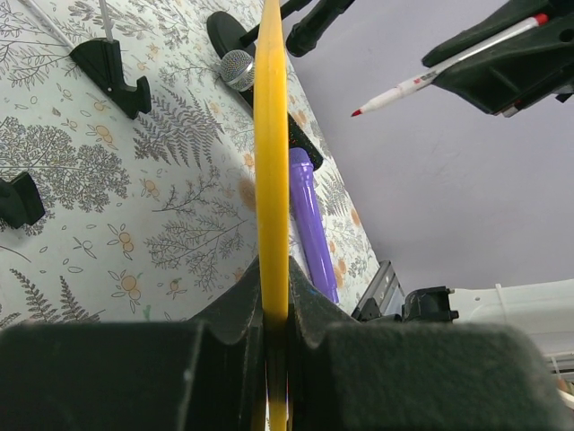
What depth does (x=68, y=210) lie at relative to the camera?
250mm

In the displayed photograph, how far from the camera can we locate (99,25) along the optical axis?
0.337m

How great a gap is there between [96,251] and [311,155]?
0.389 m

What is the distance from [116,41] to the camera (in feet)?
0.957

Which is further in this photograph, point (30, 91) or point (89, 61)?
point (89, 61)

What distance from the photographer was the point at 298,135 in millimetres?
555

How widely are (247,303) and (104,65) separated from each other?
0.956 feet

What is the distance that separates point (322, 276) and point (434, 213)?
38.6cm

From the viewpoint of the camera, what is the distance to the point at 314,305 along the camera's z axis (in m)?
0.091

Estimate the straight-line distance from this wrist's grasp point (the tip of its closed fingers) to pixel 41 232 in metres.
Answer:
0.176

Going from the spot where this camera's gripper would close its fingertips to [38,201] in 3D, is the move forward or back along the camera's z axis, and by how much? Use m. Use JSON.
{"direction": "forward", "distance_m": 0.061}

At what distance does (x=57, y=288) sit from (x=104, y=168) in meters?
0.106

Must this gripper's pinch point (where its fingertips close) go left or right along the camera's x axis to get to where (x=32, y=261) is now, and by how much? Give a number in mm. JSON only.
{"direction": "left", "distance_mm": 155}

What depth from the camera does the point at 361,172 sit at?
796 mm

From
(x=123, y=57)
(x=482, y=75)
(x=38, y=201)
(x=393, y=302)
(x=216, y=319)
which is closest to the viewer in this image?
(x=216, y=319)

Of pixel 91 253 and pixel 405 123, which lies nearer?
pixel 91 253

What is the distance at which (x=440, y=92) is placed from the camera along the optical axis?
2.281ft

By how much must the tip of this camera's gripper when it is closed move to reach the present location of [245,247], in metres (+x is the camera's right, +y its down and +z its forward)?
(-0.038, 0.015, 0.256)

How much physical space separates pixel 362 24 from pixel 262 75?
0.786 meters

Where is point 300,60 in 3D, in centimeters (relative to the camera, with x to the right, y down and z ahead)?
(4.6, -36.5, 80.9)

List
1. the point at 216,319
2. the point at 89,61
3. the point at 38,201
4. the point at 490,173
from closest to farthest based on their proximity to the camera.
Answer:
the point at 216,319 → the point at 38,201 → the point at 89,61 → the point at 490,173

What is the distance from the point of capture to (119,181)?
294mm

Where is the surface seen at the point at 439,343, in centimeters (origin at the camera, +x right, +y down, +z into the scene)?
(1.5, 1.2, 3.2)

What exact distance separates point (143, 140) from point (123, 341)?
332 millimetres

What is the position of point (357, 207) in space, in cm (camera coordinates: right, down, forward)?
(18.0, -2.6, 82.0)

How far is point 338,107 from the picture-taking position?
78.9cm

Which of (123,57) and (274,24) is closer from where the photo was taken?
(274,24)
